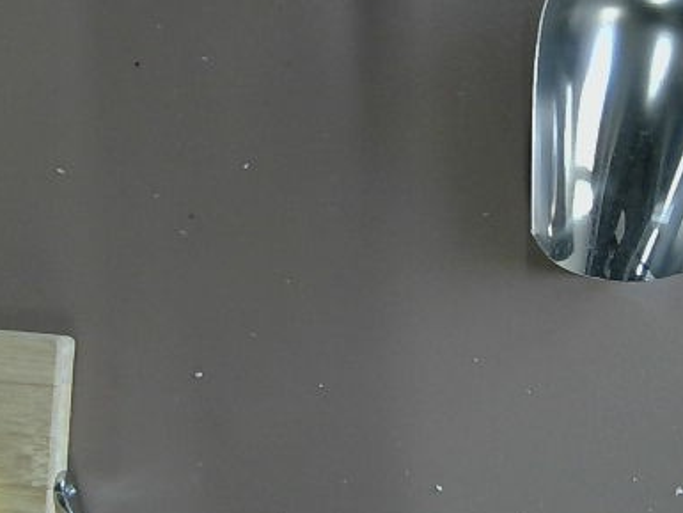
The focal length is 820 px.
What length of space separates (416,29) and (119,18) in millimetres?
135

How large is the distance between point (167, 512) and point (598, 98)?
0.853 feet

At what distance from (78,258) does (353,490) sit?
0.163 m

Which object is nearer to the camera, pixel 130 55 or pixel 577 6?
pixel 577 6

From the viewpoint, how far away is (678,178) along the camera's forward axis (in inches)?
12.72

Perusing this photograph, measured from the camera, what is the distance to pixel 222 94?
373mm

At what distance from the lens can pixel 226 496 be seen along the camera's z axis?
0.373 meters

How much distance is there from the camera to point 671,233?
12.82 inches

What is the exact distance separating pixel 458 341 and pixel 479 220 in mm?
54

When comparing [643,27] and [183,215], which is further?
[183,215]

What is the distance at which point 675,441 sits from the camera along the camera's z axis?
347 millimetres

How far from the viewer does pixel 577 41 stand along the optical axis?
1.048 ft

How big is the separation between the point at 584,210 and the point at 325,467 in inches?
6.27

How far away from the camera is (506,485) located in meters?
0.357

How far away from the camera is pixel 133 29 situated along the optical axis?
1.240ft

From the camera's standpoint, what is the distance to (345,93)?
1.200 feet

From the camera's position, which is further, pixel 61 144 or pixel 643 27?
pixel 61 144

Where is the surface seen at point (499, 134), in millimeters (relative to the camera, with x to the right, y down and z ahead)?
(70, -54, 357)

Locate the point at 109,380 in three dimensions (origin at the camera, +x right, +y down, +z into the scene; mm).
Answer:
(-105, 56, 380)

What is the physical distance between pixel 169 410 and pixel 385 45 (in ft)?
0.626

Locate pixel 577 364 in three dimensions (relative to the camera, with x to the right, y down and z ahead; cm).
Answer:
(10.3, 4.7, 35.3)

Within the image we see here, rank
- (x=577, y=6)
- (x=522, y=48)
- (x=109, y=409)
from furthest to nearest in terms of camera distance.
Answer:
(x=109, y=409) → (x=522, y=48) → (x=577, y=6)

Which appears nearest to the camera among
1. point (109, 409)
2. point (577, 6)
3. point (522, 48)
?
point (577, 6)
